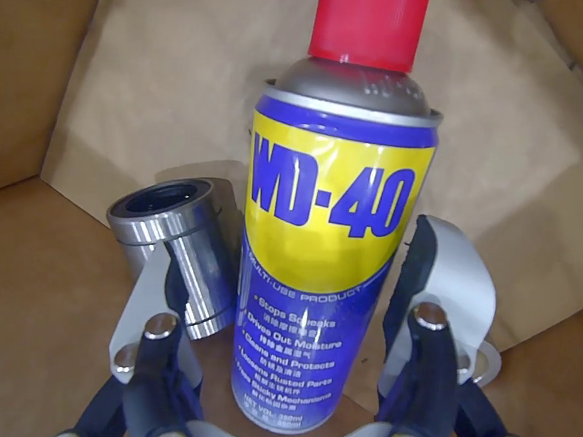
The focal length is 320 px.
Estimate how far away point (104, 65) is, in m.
0.15
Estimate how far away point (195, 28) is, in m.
0.14
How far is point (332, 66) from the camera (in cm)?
9.0
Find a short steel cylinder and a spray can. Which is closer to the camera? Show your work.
Short steel cylinder: at (175, 214), depth ≈ 13.5 cm
Spray can: at (343, 133), depth ≈ 8.6 cm
Depths: 8.6 < 13.5
Answer: spray can
